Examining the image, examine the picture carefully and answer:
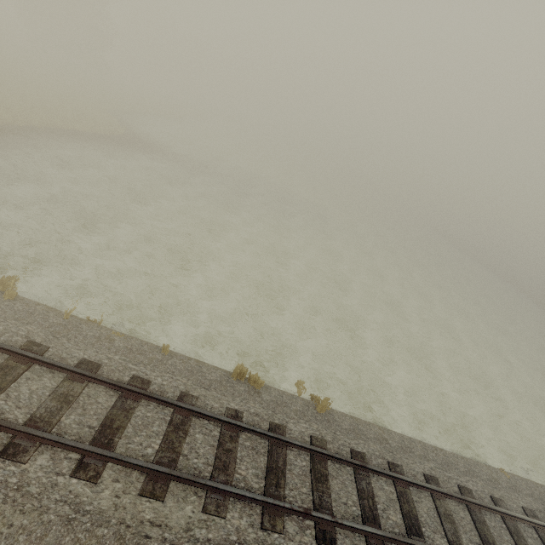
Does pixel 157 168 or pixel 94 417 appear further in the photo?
pixel 157 168

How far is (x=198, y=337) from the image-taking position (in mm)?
11461

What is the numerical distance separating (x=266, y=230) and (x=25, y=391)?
19118mm

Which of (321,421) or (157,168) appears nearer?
(321,421)

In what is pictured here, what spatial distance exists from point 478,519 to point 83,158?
27601mm

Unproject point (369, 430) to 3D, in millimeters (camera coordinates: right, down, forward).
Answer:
(3505, 5729, 9883)

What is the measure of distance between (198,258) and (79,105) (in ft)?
80.1

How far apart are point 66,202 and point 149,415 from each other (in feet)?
43.5

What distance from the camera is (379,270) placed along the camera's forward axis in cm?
2798

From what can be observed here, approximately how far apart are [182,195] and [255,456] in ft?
63.8

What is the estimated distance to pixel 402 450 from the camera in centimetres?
977

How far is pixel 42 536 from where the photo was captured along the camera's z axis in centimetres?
489

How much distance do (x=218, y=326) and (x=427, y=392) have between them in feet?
39.6

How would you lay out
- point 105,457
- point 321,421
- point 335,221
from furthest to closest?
point 335,221
point 321,421
point 105,457

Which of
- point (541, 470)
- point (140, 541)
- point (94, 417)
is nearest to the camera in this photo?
point (140, 541)

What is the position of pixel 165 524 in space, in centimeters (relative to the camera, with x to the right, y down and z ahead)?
(-220, 517, 560)

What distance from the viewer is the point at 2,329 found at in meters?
7.25

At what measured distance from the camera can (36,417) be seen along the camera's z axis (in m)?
6.02

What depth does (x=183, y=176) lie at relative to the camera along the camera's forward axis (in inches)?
984

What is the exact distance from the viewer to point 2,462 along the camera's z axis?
531 cm

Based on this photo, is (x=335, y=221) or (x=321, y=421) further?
(x=335, y=221)

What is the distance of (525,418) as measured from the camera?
17203 mm
